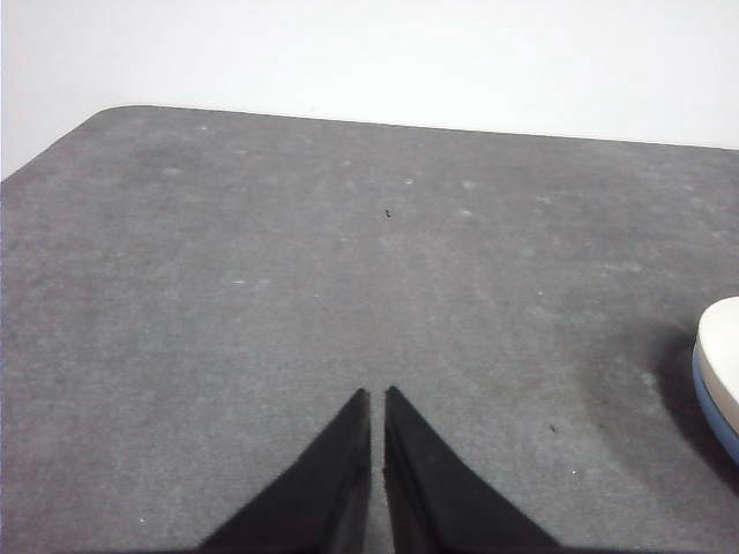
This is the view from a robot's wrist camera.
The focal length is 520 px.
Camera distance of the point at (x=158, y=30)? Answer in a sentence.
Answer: From the lens, the point at (x=158, y=30) is about 25.1 in away.
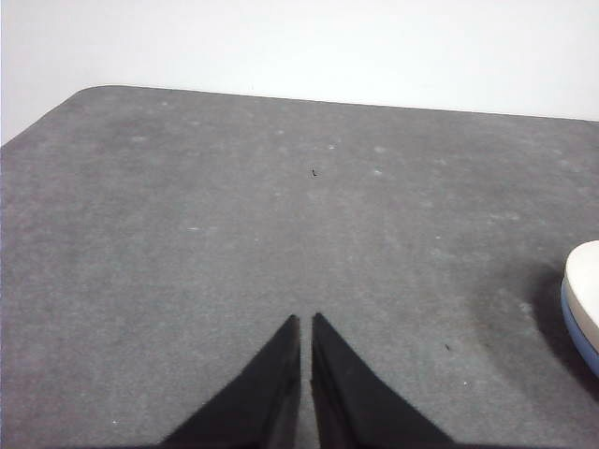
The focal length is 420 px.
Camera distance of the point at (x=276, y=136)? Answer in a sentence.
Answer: From the lens, the point at (x=276, y=136) is about 22.4 in away.
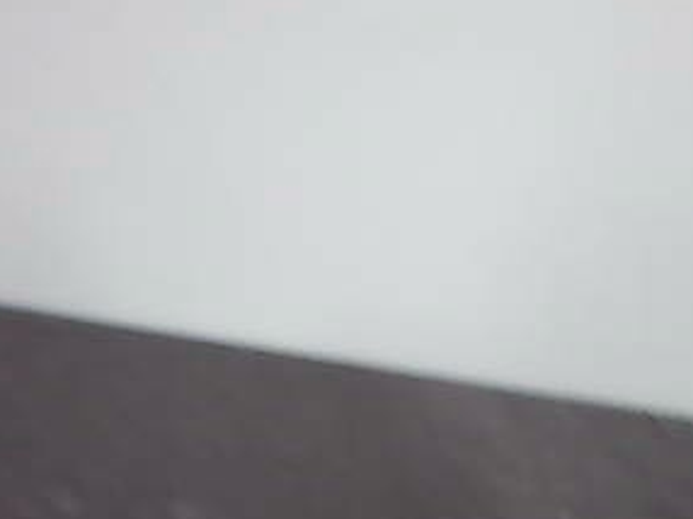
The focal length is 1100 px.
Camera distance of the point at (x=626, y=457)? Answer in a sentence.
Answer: From the lens, the point at (x=626, y=457) is about 33.6 in away.
